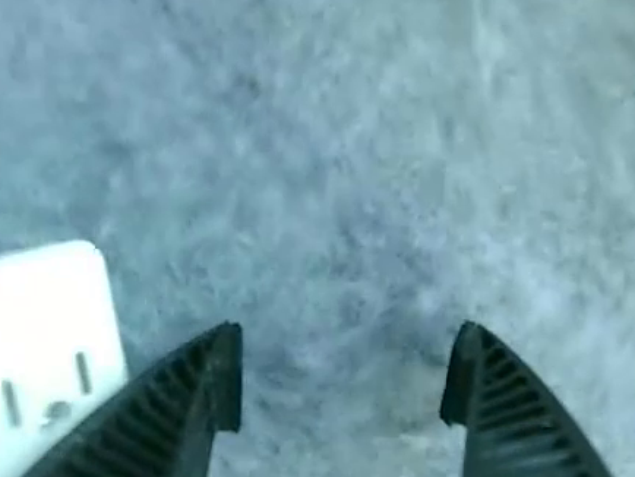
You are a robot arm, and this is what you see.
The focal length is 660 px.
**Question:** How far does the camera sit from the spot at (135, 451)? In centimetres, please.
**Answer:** roughly 9.1 centimetres

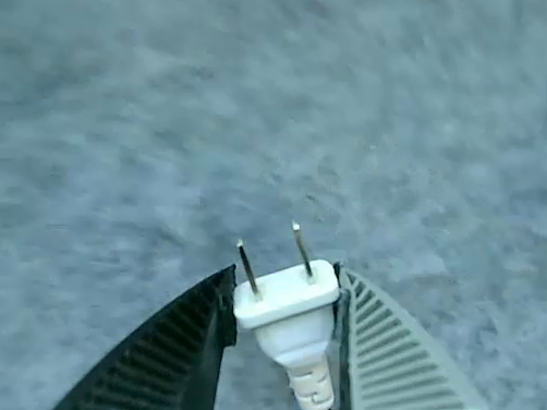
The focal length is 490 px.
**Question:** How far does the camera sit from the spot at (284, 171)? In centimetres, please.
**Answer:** roughly 14.5 centimetres

